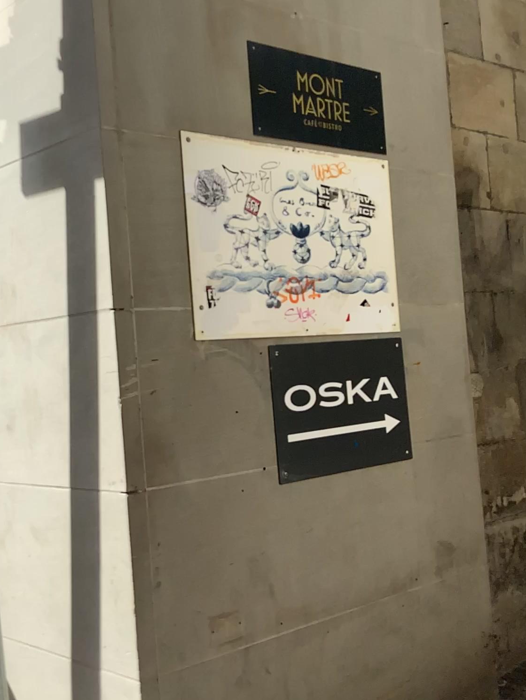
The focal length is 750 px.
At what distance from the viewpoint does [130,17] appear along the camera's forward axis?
6.36ft

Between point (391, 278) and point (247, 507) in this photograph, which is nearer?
point (247, 507)

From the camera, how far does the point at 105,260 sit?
1.89 meters

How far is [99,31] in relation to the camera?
1.90m

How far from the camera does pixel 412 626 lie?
2.45 m

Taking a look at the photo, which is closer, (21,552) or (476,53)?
(21,552)

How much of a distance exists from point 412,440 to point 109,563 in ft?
3.62

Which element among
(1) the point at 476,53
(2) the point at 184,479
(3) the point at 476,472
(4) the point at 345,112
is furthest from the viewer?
(1) the point at 476,53

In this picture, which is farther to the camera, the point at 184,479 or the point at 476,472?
the point at 476,472

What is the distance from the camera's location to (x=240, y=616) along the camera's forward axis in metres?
2.04

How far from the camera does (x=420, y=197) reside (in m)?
2.60

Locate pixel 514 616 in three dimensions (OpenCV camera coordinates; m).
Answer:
(0.96, 1.01, 2.89)

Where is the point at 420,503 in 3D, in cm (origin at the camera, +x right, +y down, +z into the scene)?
(52, 51, 250)

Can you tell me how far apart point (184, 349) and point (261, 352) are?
261 millimetres

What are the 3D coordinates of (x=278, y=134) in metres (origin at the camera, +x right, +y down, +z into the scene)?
(0.05, -0.64, 2.23)

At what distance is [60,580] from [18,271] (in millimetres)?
878

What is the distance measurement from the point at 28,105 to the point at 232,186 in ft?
2.02

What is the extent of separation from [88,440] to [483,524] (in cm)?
158

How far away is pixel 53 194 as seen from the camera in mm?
2007

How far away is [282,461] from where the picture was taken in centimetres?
216

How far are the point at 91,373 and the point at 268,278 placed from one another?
1.90ft

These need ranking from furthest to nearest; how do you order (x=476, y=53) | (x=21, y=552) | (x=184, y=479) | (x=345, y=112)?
(x=476, y=53) > (x=345, y=112) > (x=21, y=552) > (x=184, y=479)

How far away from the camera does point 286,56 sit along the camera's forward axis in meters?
2.26
